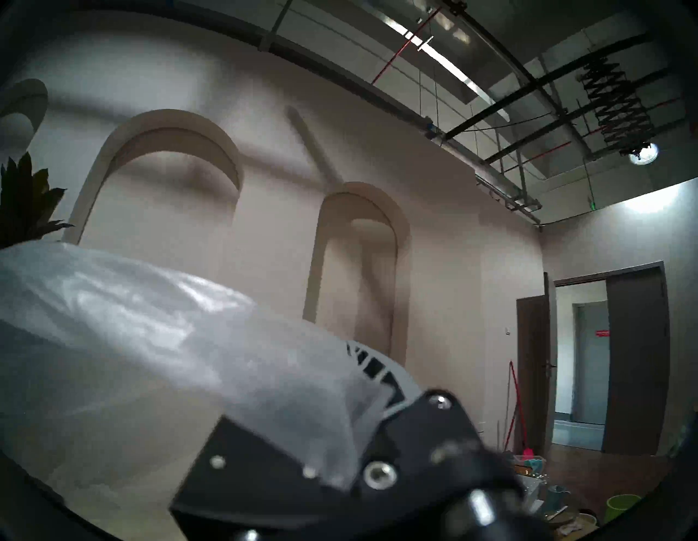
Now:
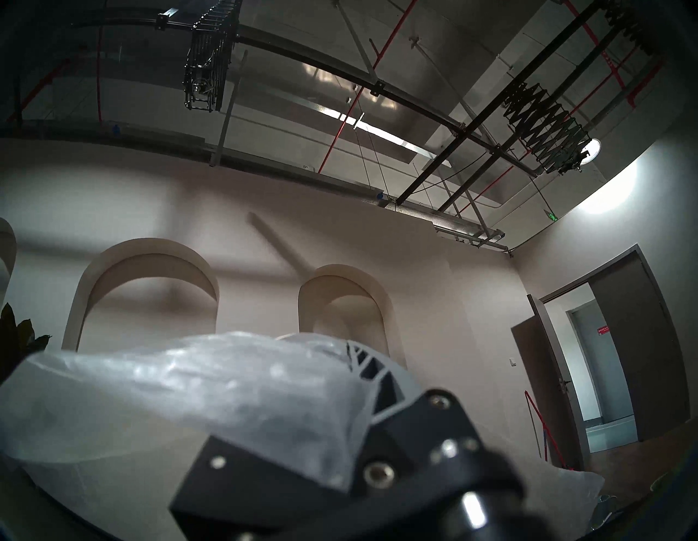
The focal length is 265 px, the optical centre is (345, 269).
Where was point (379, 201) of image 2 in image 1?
[427, 132]
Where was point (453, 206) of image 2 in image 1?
[499, 162]
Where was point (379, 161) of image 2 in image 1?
[436, 94]
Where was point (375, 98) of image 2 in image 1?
[448, 26]
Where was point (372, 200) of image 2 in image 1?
[420, 128]
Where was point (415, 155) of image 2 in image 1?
[475, 97]
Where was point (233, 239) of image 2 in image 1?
[267, 130]
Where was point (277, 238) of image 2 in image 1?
[313, 140]
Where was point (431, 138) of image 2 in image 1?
[496, 84]
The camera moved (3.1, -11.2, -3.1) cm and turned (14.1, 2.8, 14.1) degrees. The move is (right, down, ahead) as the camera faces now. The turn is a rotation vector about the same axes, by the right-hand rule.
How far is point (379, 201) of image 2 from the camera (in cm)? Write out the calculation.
Match in image 1: (427, 132)
Lens distortion: small
Corrected for the turn = (427, 132) rotated by (-14.1, -2.8, -14.1) degrees = (382, 195)
Shift in y = 195 − 201 = -6 px, too small to triangulate
Estimated depth ≈ 282.0 cm
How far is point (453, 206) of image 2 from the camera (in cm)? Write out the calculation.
Match in image 1: (499, 162)
Lens distortion: too large to triangulate
Estimated depth ≈ 435.3 cm
